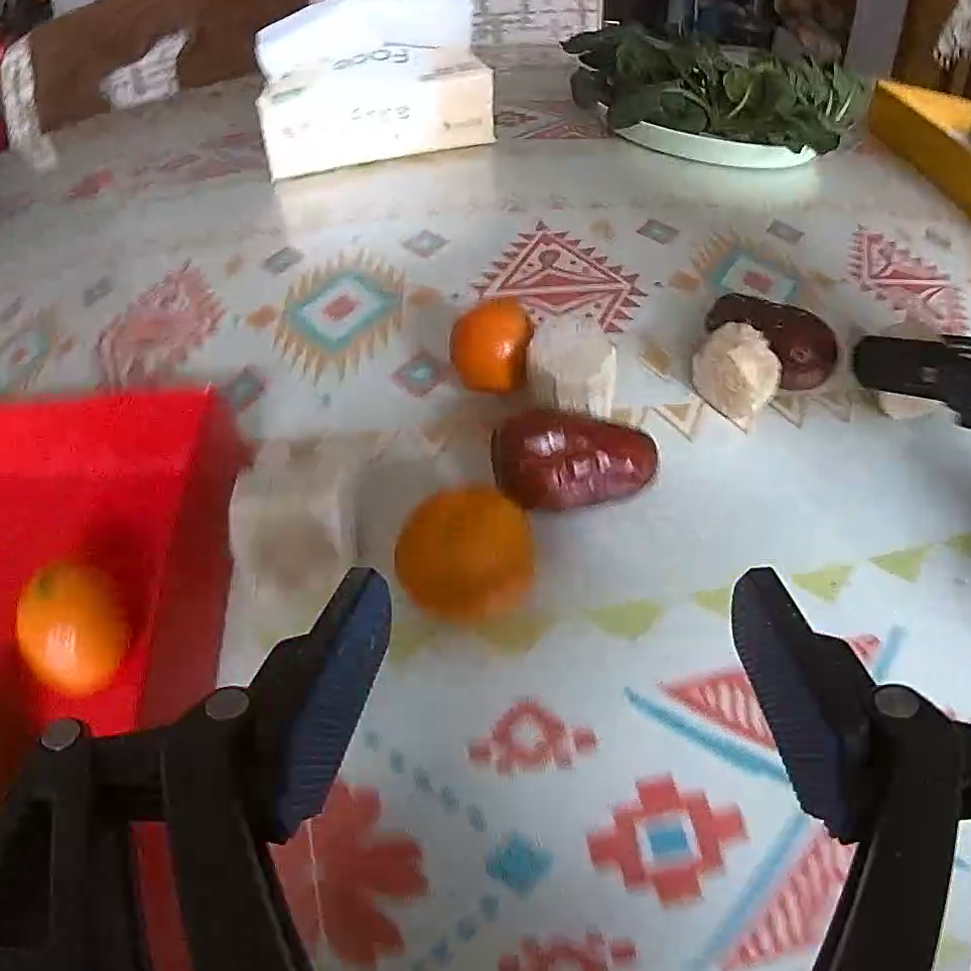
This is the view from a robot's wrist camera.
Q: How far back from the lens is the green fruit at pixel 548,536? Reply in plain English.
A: I can't answer that: there isn't a green fruit in the photo.
Q: At which pixel can you see a wrinkled dark-red date-like fruit, and how far away, in cm?
A: 572,459, 16.6 centimeters
